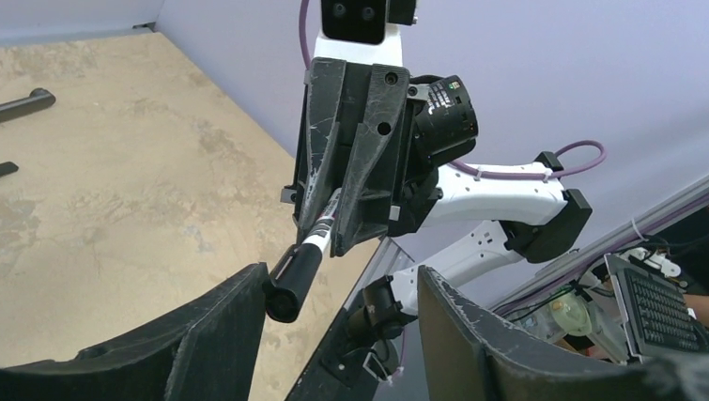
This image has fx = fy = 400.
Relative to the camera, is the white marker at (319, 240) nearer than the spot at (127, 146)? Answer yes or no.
yes
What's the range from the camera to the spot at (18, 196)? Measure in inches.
Its depth is about 21.0 in.
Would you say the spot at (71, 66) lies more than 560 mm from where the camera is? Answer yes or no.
yes
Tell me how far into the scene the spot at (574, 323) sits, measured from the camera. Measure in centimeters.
Somewhere near 95.1 cm.
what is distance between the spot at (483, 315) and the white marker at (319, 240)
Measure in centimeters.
8.4 cm
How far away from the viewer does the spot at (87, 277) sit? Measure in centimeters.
Approximately 52.4 cm.
